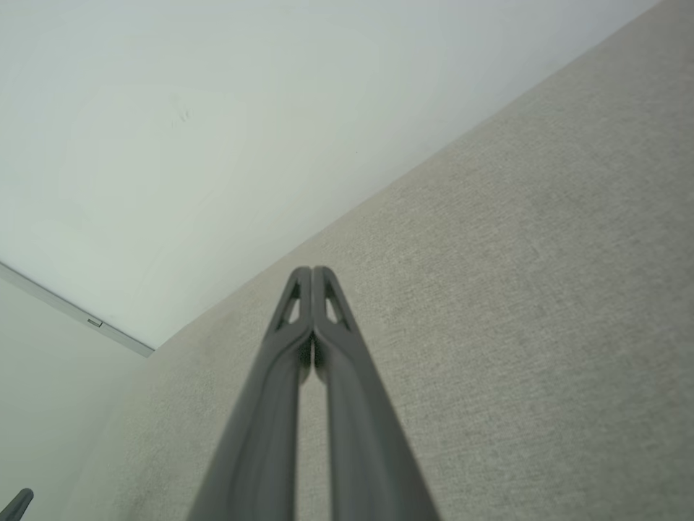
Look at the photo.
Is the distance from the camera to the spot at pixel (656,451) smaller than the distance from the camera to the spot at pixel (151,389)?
Yes.
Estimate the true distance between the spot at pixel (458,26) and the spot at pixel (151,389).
71.9 centimeters.
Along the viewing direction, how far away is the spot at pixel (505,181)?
31.3 centimeters.
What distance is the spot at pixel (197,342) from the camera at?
53.9 centimeters.
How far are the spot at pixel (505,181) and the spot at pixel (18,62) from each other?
77.7 centimeters.
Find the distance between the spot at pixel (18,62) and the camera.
52.7 centimeters.
